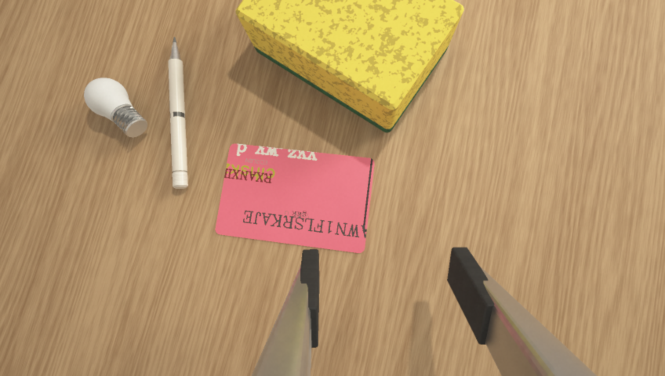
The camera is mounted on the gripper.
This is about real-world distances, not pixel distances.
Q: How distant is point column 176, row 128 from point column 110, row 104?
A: 3.8 centimetres
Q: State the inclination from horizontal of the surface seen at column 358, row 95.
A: 89°
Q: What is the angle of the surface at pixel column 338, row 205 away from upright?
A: 90°
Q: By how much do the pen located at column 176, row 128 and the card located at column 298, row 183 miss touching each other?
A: 2.0 centimetres
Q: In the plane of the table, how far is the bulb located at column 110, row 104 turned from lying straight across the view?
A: 44°
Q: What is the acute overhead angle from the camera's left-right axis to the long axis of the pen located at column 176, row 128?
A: 84°
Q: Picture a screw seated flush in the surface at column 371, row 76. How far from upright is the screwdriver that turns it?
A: 0°
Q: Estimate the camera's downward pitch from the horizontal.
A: 80°
